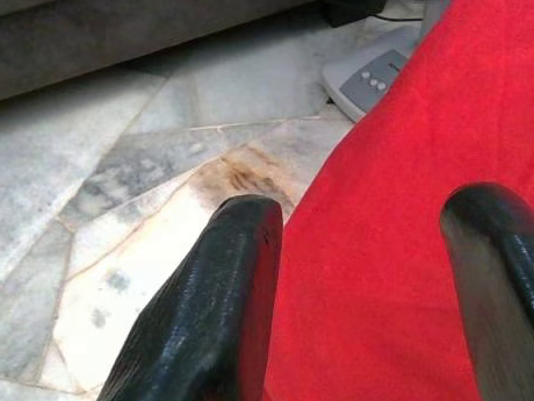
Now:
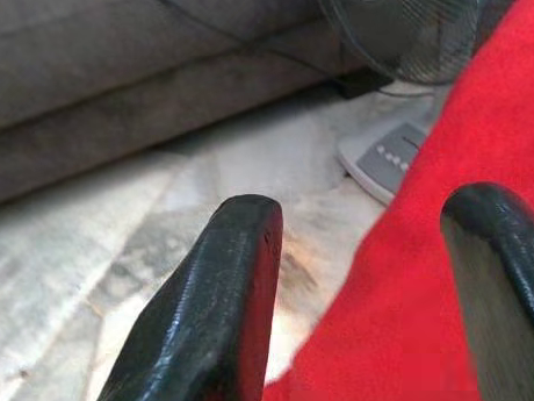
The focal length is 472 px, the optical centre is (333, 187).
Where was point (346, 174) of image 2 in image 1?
[329, 101]
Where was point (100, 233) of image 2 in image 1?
[72, 151]
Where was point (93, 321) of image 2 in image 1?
[65, 237]
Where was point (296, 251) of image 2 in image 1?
[275, 175]
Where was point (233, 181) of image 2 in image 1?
[213, 105]
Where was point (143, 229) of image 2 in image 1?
[117, 149]
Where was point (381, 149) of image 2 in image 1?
[366, 75]
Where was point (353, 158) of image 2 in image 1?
[337, 84]
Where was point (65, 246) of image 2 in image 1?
[34, 163]
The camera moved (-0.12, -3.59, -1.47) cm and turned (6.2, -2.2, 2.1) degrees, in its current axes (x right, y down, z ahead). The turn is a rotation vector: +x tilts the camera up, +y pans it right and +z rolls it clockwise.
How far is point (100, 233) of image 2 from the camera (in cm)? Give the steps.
Match in image 1: (72, 151)
Lens distortion: small
Corrected for the turn = (72, 151) rotated by (-6.2, 2.2, -2.1) degrees = (95, 211)
Shift in y = 211 - 233 = -22 px
Pixels from centre = 211 - 187 = 24 px
Depth = (focal length × move down - pixels from centre × move ahead) / shift = (472 × (-3.59) - 24 × (-1.47)) / (-22) = (-1694.48 - (-35.28)) / (-22) = -1659.2 / (-22) = 75.4 cm
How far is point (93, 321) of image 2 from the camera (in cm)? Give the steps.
Match in image 1: (65, 237)
Lens distortion: small
Corrected for the turn = (65, 237) rotated by (-6.2, 2.2, -2.1) degrees = (87, 297)
Shift in y = 297 - 321 = -24 px
Pixels from centre = 297 - 187 = 110 px
Depth = (focal length × move down - pixels from centre × move ahead) / shift = (472 × (-3.59) - 110 × (-1.47)) / (-24) = (-1694.48 - (-161.7)) / (-24) = -1532.78 / (-24) = 63.9 cm
